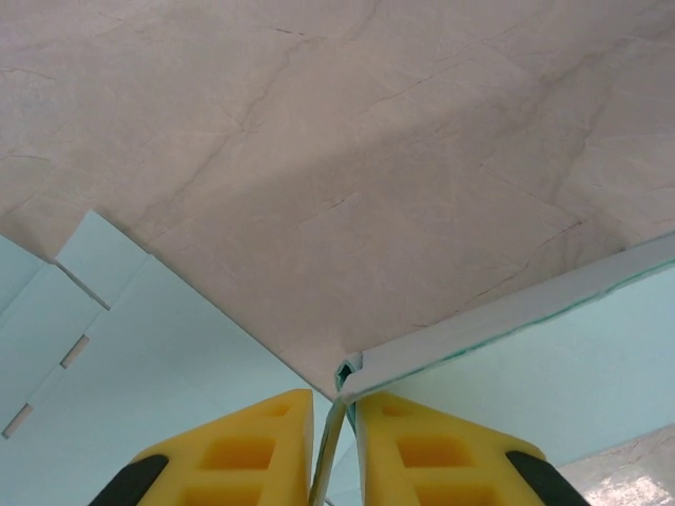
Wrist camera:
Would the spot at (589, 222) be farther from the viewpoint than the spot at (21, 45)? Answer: no
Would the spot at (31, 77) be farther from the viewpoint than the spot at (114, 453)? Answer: yes
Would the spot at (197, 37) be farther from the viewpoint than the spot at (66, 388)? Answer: yes
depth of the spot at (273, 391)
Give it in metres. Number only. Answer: 0.209
